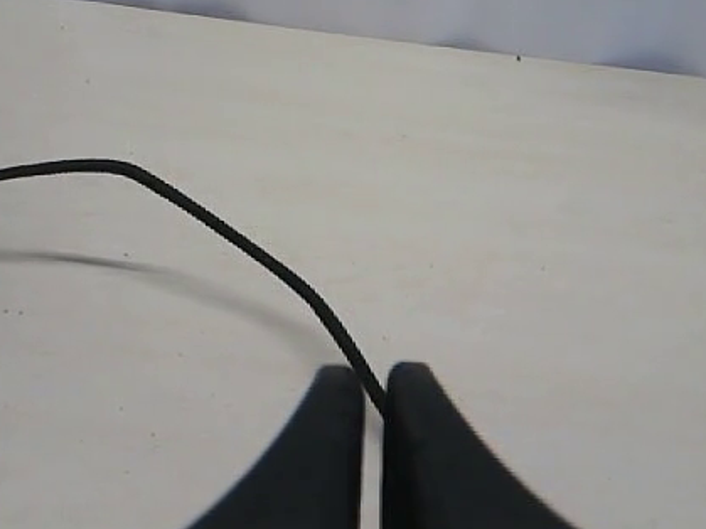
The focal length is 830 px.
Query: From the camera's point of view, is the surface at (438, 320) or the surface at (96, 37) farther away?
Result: the surface at (96, 37)
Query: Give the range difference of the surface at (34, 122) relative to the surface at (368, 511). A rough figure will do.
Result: about 20cm
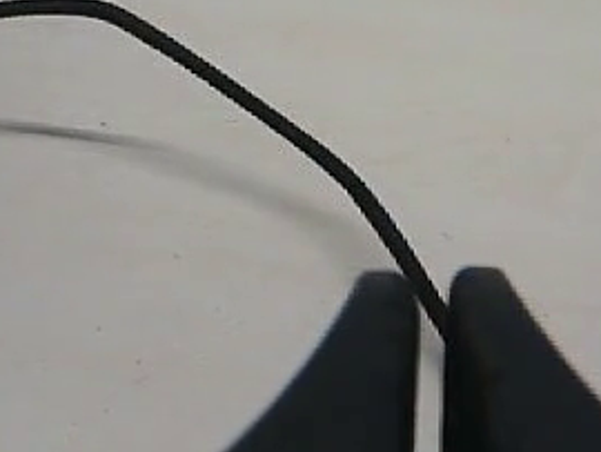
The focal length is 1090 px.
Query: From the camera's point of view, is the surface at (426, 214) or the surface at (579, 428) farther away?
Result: the surface at (426, 214)
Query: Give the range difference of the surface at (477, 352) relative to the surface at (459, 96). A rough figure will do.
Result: about -37cm
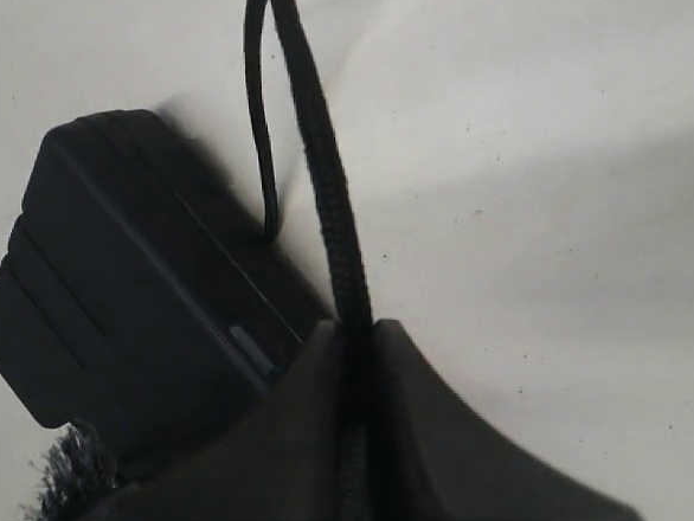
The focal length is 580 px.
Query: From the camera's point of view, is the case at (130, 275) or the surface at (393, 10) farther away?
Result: the case at (130, 275)
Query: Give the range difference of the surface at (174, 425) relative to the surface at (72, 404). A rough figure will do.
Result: about -5cm
